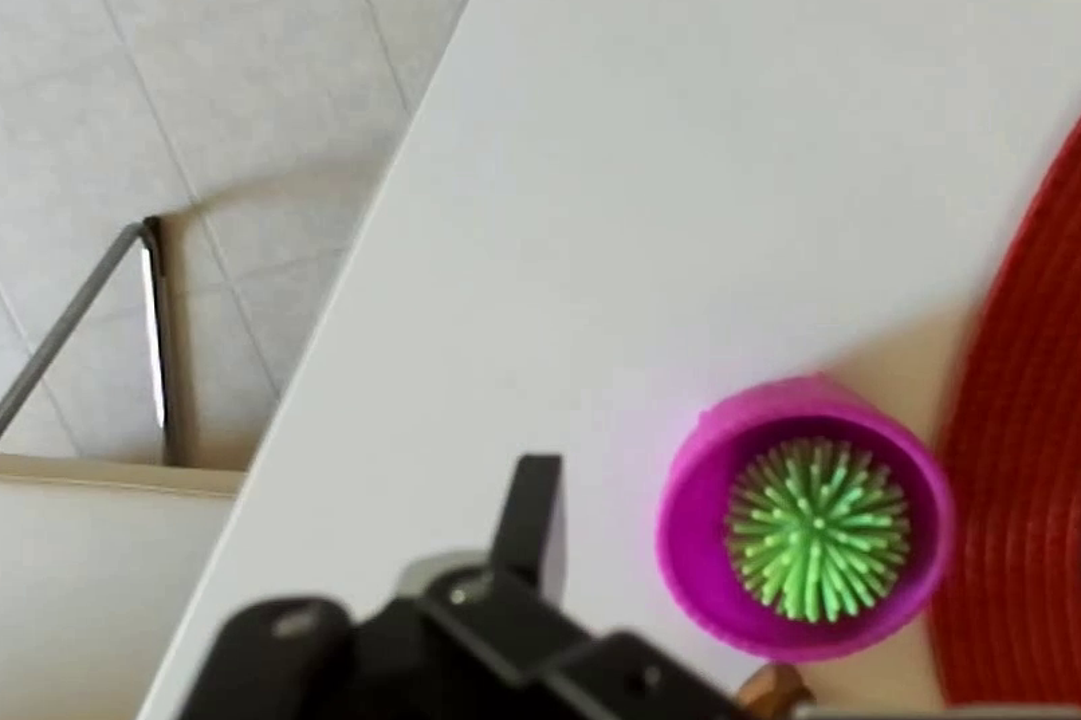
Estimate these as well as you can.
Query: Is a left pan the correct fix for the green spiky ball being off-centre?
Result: No
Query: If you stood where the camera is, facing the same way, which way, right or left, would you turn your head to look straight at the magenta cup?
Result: Right
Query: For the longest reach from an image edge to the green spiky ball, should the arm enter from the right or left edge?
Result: Left
